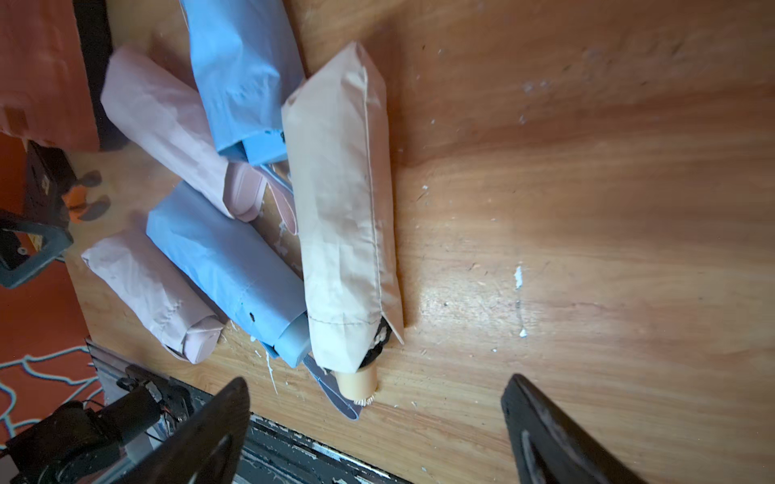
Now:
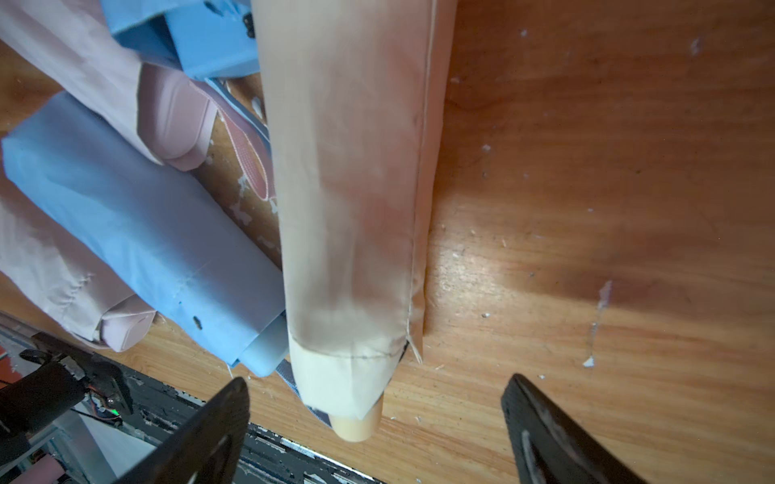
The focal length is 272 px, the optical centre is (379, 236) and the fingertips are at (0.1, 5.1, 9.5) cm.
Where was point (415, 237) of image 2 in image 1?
[377, 243]
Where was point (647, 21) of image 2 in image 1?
[494, 109]
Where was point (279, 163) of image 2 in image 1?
[297, 207]
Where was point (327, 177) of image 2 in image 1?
[322, 211]
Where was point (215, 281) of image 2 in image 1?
[264, 288]
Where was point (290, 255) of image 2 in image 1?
[305, 259]
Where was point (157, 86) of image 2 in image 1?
[234, 172]
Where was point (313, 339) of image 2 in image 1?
[319, 313]
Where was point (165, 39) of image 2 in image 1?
[241, 149]
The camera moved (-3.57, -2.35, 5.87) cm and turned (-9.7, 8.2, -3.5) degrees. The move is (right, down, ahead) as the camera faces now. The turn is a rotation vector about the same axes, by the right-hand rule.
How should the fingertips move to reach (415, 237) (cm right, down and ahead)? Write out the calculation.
In image 1: (377, 243)
Lens distortion: small
With the camera's turn undone = (377, 243) rotated by (9.7, -8.2, 3.5) degrees = (338, 195)
Shift in x = 338 - 415 = -77 px
Pixels from centre = 338 - 379 = -41 px
Depth = (focal length × move right - pixels from centre × move ahead) / shift = (272 × (-3.57) - (-41) × 5.87) / (-77) = (-971.04 - (-240.67)) / (-77) = -730.37 / (-77) = 9.5 cm
Right of the camera = (x - centre x) × depth / focal length = (415 - 379) × 9.5 / 272 = 1.3 cm
Down from the camera = (y - centre y) × depth / focal length = (237 - 236) × 9.5 / 272 = 0.0 cm
From the fingertips = (right, down, depth) - fingertips = (1.3, 0.0, 9.5) - (0.1, 5.1, 9.5) = (1.2, -5.1, 0.0) cm
If I closed now, would that point be between the fingertips? no
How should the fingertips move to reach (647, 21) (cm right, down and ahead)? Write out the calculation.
In image 1: (494, 109)
Lens distortion: small
With the camera's turn undone = (494, 109) rotated by (9.7, -8.2, 3.5) degrees = (468, 63)
Shift in x = 468 - 647 = -179 px
Pixels from centre = 468 - 379 = 89 px
Depth = (focal length × move right - pixels from centre × move ahead) / shift = (272 × (-3.57) - 89 × 5.87) / (-179) = (-971.04 - 522.43) / (-179) = -1493.47 / (-179) = 8.3 cm
Right of the camera ≈ 8.3 cm
Down from the camera ≈ -6.1 cm
From the fingertips = (right, down, depth) - fingertips = (8.3, -6.1, 8.3) - (0.1, 5.1, 9.5) = (8.2, -11.2, -1.2) cm
If I closed now, would that point be between the fingertips? no
